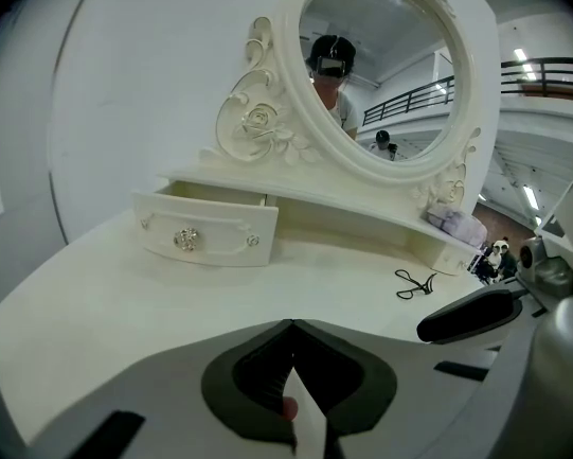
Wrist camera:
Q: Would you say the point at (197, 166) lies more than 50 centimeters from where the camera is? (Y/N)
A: N.
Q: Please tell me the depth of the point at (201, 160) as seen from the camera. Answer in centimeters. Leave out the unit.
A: 29.3
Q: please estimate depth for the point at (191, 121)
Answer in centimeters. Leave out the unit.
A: 28.9
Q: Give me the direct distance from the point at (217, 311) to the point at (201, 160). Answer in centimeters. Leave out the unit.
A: 29.2
